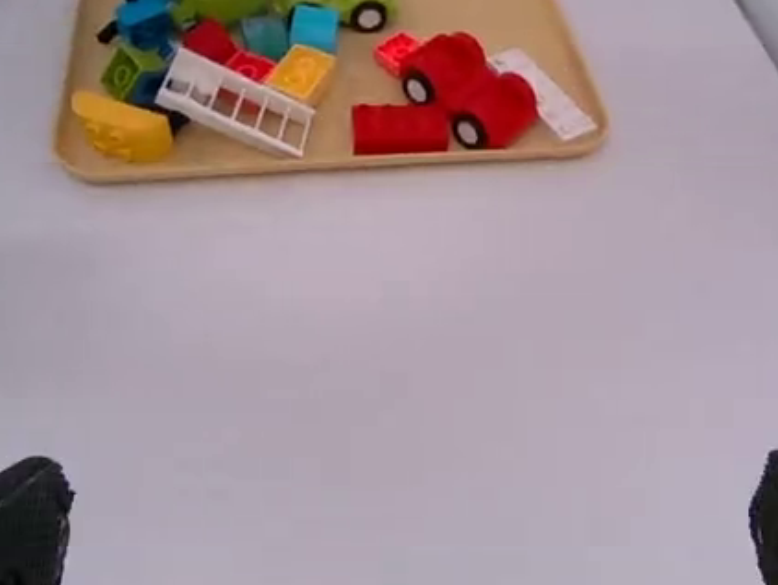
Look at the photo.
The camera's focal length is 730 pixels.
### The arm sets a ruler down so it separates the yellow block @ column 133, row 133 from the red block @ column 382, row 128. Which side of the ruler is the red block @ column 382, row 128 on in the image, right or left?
Right.

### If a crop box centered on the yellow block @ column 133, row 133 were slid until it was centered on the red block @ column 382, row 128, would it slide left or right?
Right.

